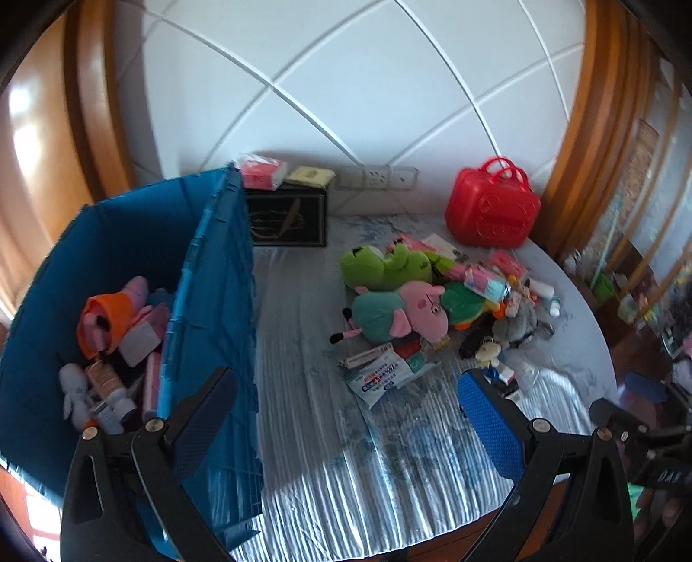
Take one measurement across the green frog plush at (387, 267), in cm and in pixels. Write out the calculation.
Actual span: about 19.7 cm
Edge pixels: (341, 272), (430, 263)
Span in the image = sqrt((430 - 341)^2 + (272 - 263)^2) = 89 px
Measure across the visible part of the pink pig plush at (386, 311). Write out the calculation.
Actual span: about 23.0 cm
Edge pixels: (342, 311), (446, 313)
Span in the image = sqrt((446 - 342)^2 + (313 - 311)^2) = 104 px
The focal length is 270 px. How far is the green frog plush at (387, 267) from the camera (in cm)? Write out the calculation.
Depth = focal length * actual span / span in the image = 270 * 19.7 / 89 = 59.8 cm
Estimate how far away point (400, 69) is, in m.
0.53
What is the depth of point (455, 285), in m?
0.54
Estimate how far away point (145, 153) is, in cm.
54.2
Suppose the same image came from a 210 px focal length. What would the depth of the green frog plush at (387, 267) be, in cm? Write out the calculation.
Depth = focal length * actual span / span in the image = 210 * 19.7 / 89 = 46.5 cm
